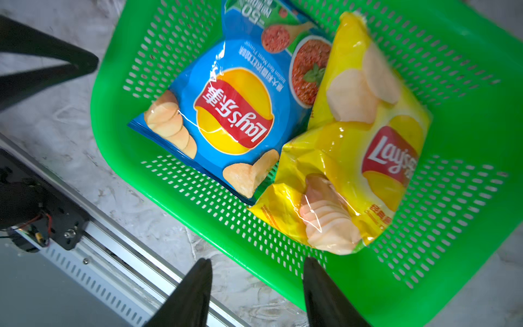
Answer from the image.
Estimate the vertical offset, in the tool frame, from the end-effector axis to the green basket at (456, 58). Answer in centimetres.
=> Up by 9.2 cm.
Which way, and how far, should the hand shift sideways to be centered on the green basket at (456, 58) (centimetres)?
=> Right by 17.0 cm.
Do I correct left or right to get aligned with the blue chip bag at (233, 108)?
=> Left.
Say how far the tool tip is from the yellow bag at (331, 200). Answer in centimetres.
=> Roughly 8.7 cm.
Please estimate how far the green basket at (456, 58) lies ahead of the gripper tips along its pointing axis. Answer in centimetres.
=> Roughly 11.6 cm.
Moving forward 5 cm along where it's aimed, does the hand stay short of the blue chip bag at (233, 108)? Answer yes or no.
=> Yes.
